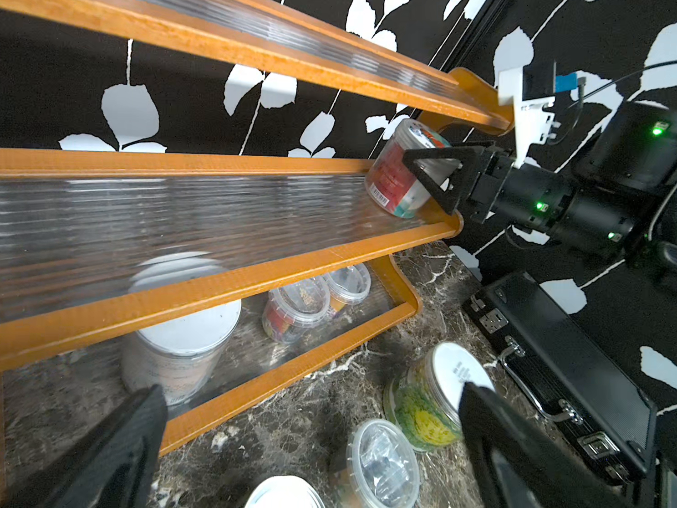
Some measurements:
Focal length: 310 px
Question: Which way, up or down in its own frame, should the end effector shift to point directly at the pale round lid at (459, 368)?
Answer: down

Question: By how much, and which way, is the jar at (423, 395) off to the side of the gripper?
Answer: right 0.118 m

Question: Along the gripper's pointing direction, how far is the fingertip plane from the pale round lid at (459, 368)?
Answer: 0.176 m

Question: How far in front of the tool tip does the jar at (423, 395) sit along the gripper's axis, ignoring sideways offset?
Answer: 0.155 m

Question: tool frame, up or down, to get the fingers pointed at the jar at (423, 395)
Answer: down

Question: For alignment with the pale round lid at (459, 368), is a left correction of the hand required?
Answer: no

